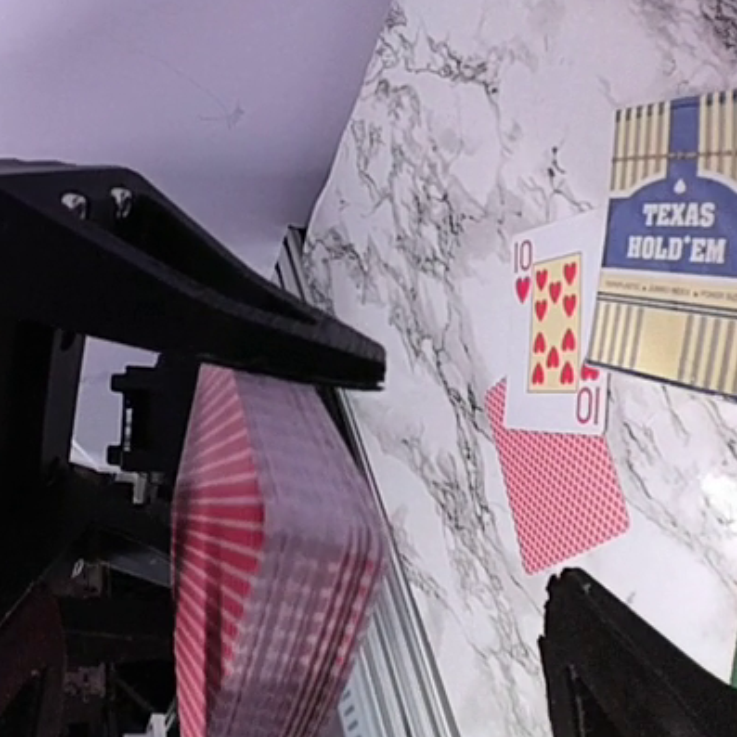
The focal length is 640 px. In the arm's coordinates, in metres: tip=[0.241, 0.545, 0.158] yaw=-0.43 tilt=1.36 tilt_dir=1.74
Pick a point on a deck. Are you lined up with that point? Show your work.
Deck: pixel (277, 589)
Where the gripper would land if lowered vertically: (306, 620)
Error right in the image ≈ 0.029 m (measured parallel to the ground, though from here the point appears left of the landing spot)
Error up in the image ≈ 0.004 m
Image right, in the arm's axes = (cos(yaw), sin(yaw)) = (cos(-0.43), sin(-0.43)) = (0.909, -0.417)
Image up, in the arm's axes = (-sin(yaw), cos(yaw)) = (0.417, 0.909)
Move = error right * image right + error up * image up = 0.029 * (0.909, -0.417) + 0.004 * (0.417, 0.909) = (0.028, -0.008) m
Target = tip + move = (0.241, 0.545) + (0.028, -0.008) = (0.269, 0.537) m
Length of the move = sqrt(0.028^2 + (-0.008)^2) = 0.029 m
Lined up (within 0.02 m)? 0.029 >= 0.02, so no
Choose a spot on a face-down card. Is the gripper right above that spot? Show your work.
Face-down card: pixel (561, 483)
Where the gripper would land if lowered vertically: (306, 620)
Error right in the image ≈ -0.087 m (measured parallel to the ground, though from here the point appears right of the landing spot)
Error up in the image ≈ 0.043 m
Image right, in the arm's axes = (cos(yaw), sin(yaw)) = (cos(-0.43), sin(-0.43)) = (0.909, -0.417)
Image up, in the arm's axes = (-sin(yaw), cos(yaw)) = (0.417, 0.909)
Move = error right * image right + error up * image up = -0.087 * (0.909, -0.417) + 0.043 * (0.417, 0.909) = (-0.061, 0.075) m
Target = tip + move = (0.241, 0.545) + (-0.061, 0.075) = (0.180, 0.620) m
Length of the move = sqrt((-0.061)^2 + 0.075^2) = 0.097 m
Lined up (within 0.02 m)? 0.097 >= 0.02, so no
